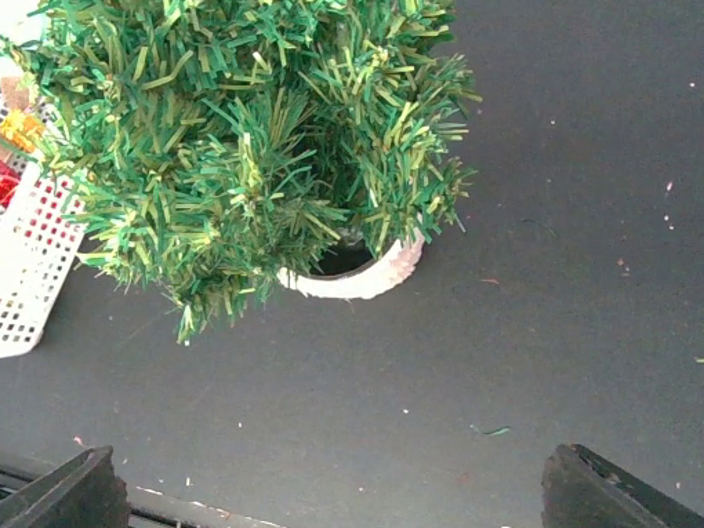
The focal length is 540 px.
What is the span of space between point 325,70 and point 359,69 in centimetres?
1.7

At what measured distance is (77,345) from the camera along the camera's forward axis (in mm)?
491

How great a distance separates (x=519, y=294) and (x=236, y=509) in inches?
10.06

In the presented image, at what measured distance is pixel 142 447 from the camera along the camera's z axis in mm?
434

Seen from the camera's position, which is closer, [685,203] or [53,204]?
[685,203]

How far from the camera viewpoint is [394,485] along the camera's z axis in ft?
1.165

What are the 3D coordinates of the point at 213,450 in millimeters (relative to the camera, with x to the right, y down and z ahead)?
(-108, 145, 409)

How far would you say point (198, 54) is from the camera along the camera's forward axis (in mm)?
190

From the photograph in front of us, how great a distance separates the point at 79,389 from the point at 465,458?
0.349 m

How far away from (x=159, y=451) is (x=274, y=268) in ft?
0.907

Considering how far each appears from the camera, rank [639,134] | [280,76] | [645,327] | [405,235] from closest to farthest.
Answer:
[280,76], [405,235], [645,327], [639,134]

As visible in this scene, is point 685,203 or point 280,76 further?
point 685,203

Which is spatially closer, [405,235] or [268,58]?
[268,58]

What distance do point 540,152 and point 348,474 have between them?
26.0 cm

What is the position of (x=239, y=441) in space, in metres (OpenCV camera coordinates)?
(-0.086, 0.137, 0.404)

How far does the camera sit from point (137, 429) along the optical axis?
441 millimetres

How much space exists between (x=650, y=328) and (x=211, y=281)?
0.845 feet

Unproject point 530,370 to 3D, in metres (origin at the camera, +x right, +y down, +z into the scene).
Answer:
(0.113, 0.068, 0.347)

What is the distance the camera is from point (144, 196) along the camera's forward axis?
19.8 cm

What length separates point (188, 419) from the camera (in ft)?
1.395

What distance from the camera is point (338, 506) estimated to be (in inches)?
14.31

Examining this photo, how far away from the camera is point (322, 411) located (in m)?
0.387

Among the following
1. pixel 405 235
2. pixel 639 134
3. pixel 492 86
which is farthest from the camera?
pixel 492 86
